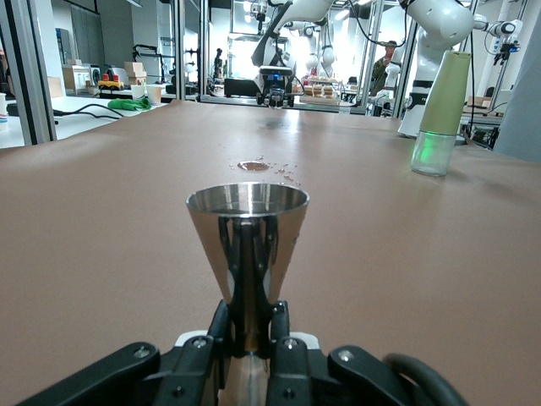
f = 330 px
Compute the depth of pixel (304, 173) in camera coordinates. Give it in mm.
The depth is 610mm.
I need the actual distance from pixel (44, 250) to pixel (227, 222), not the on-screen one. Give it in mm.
Just about 278mm.
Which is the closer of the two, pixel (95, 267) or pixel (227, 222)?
Closer: pixel (227, 222)
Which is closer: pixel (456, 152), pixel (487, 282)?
That would be pixel (487, 282).
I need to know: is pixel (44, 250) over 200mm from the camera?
yes
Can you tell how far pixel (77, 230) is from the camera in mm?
It's 339mm away.
